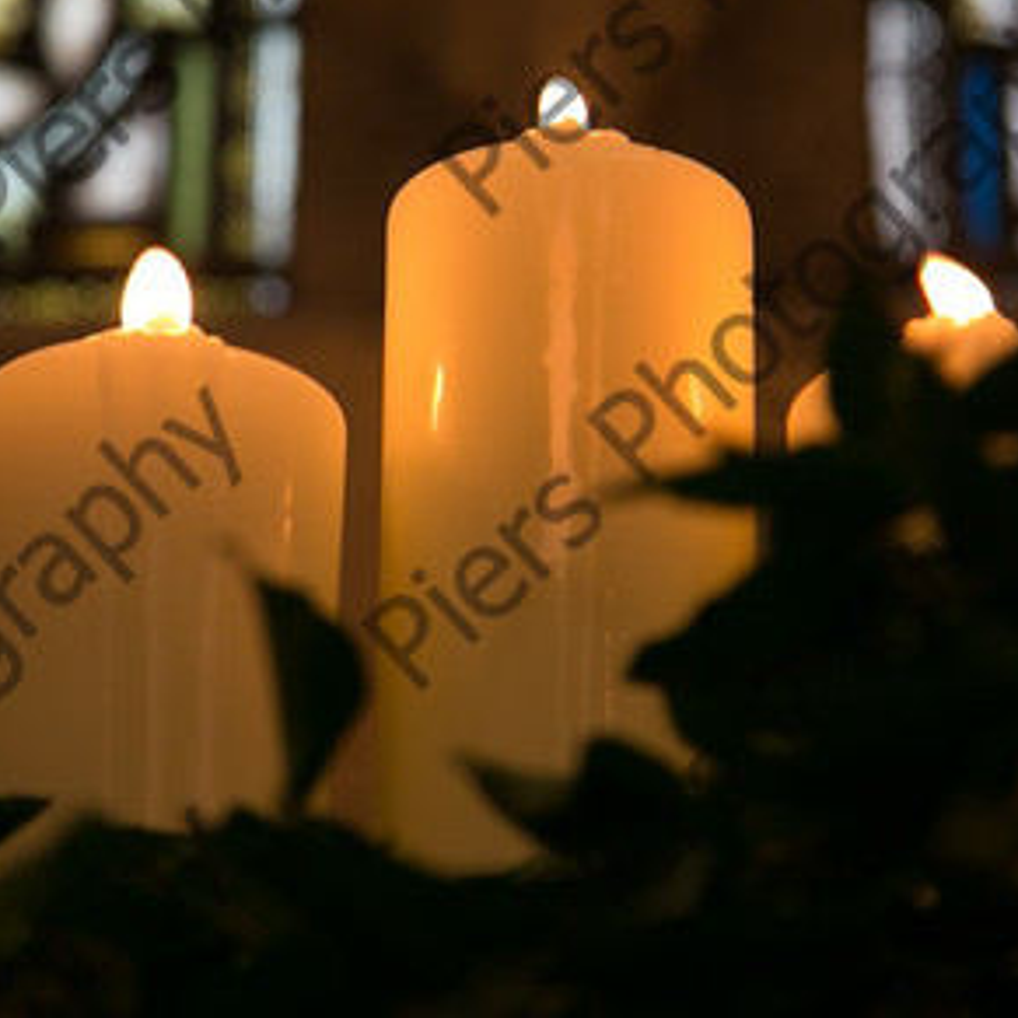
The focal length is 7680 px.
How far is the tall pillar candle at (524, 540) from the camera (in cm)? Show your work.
Opposite edges: (554, 78), (514, 866)
Actual size: about 15.1 cm
Size in pixels = sqrt((554 - 514)^2 + (866 - 78)^2) = 789 px
Distance = focal length * actual size / size in pixels = 7680 * 15.1 / 789 = 147.0 cm
